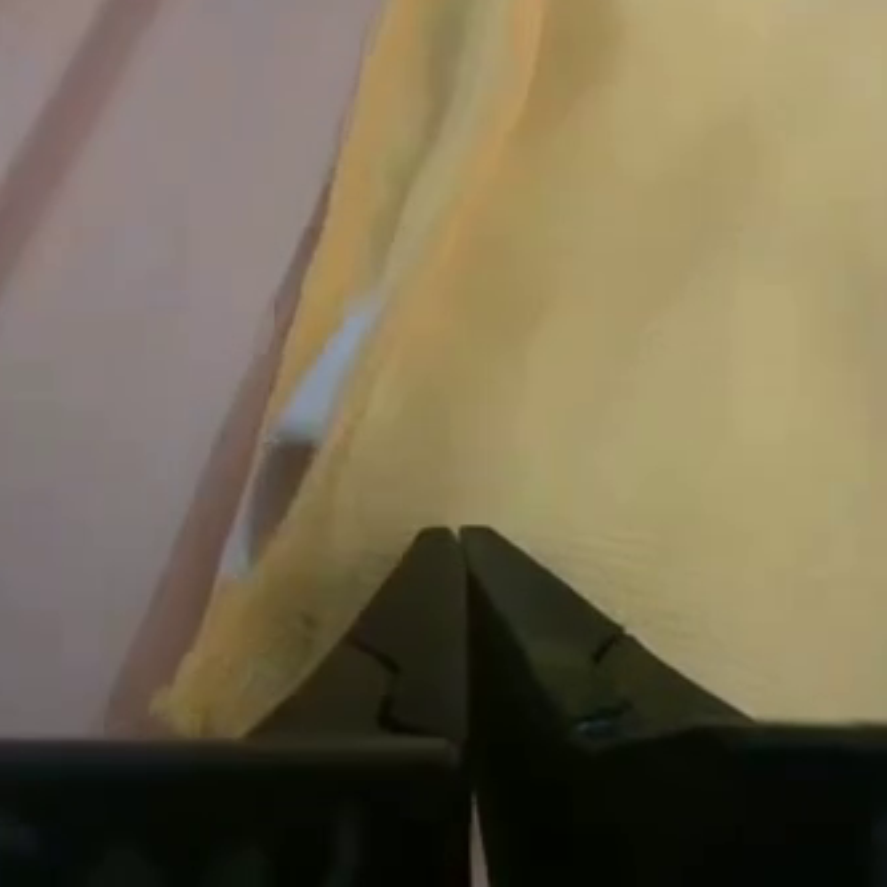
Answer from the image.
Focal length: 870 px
* **sideways and up-down gripper shift to the yellow towel at (771,198) (cm):** 5.5 to the right, then 3.9 up
* **the yellow towel at (771,198) ahead of fingertips along the gripper's pointing direction (cm):** 4.6
